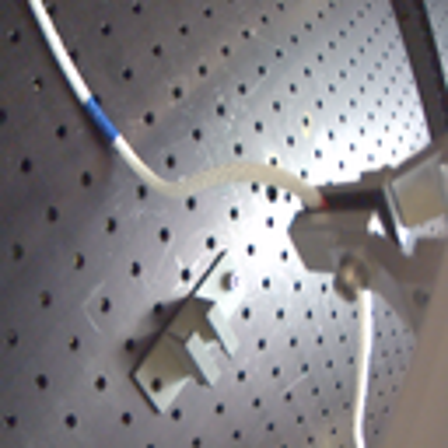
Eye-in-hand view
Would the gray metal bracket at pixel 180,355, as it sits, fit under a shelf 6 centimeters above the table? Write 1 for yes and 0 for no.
1
